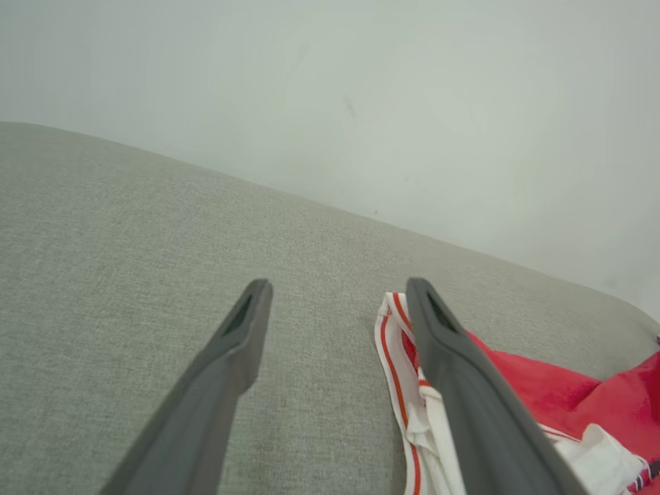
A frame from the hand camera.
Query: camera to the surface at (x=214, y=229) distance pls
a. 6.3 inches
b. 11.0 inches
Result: b
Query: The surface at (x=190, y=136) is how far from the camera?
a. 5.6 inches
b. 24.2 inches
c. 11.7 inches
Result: b
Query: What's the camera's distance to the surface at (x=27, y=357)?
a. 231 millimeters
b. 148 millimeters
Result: b
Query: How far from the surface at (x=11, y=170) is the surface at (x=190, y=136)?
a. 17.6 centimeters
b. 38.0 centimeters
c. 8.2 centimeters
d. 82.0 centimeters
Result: b
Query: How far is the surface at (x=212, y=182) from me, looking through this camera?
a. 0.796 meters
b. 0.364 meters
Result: b
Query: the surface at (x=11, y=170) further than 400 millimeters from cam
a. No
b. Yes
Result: a
